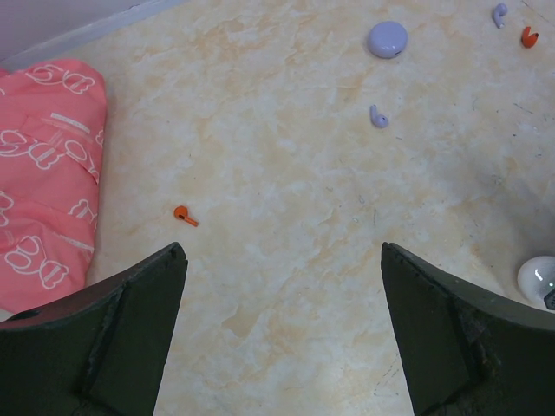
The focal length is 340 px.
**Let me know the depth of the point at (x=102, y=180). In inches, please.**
Looks like 16.7in.

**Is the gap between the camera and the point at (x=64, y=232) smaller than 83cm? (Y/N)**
Y

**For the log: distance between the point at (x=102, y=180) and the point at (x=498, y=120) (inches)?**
roughly 19.3in

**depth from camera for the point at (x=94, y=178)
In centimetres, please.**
Somewhere near 39.4cm.

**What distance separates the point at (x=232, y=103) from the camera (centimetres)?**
Close to 44.2cm.

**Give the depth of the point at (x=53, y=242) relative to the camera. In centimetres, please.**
34.8cm from the camera.

